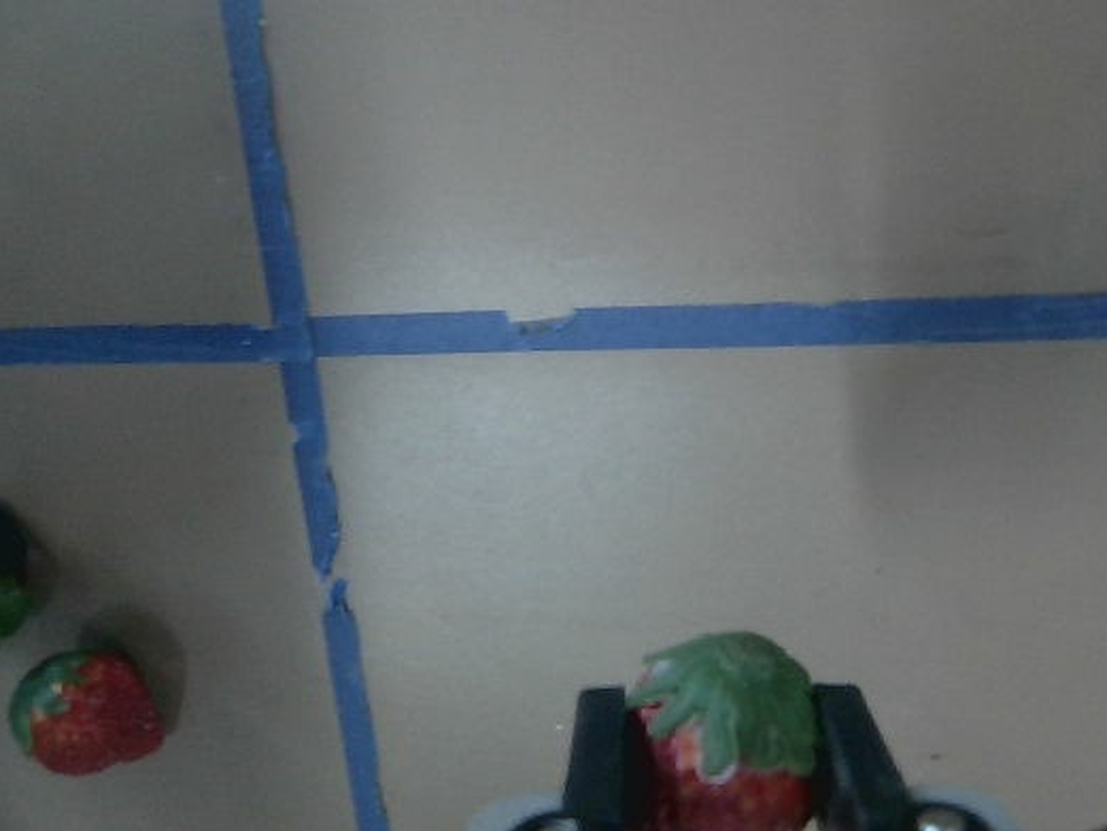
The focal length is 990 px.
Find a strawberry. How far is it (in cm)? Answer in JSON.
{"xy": [723, 708], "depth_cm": 14.4}
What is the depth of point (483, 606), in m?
0.250
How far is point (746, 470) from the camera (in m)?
0.228
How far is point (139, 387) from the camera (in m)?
0.250
